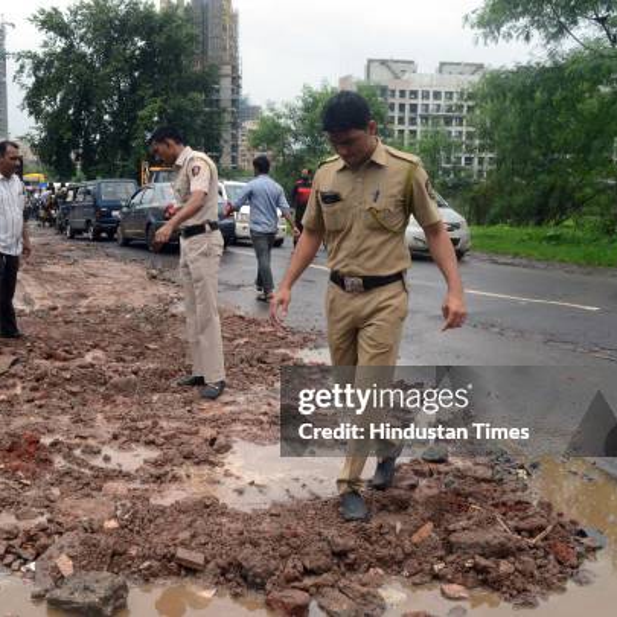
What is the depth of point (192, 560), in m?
3.332
